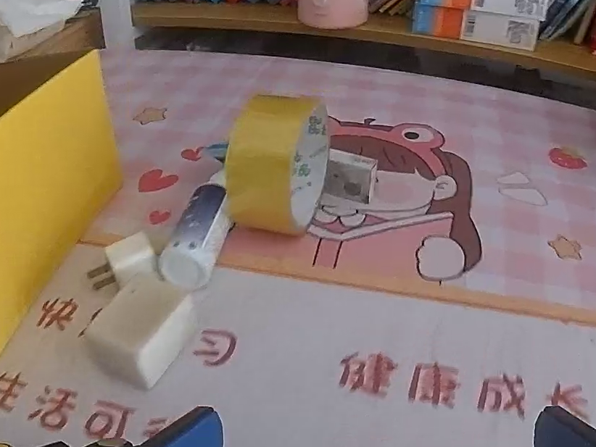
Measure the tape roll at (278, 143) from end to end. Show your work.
Physical size ~ 8.5 cm
Opposite edges: (267, 229), (286, 97)
Size in pixels = sqrt((286 - 267)**2 + (229 - 97)**2) = 133 px
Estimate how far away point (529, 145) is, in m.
0.487
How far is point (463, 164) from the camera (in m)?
0.451
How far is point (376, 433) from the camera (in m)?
0.264
